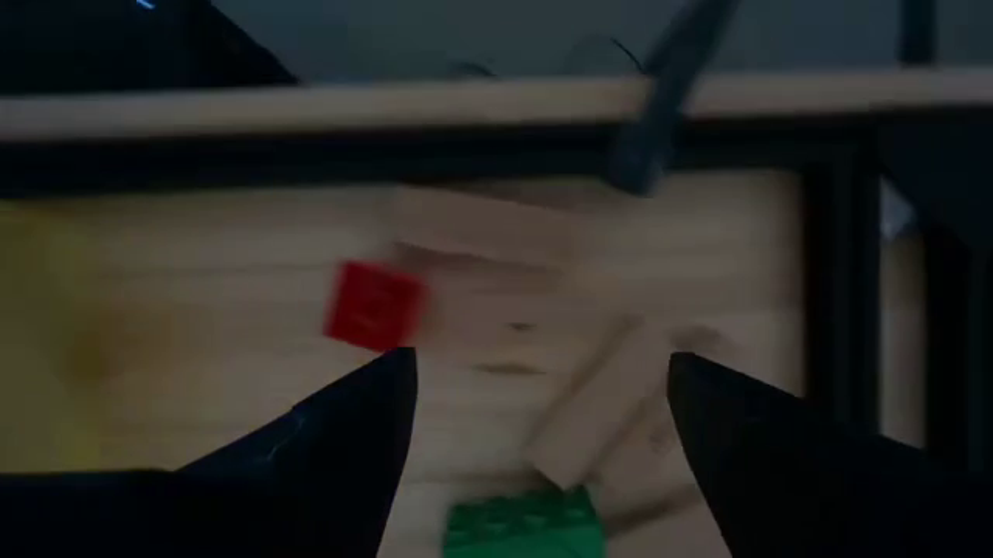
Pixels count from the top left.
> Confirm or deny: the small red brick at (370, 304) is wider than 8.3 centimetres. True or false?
false
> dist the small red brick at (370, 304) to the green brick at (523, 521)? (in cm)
10.5 centimetres
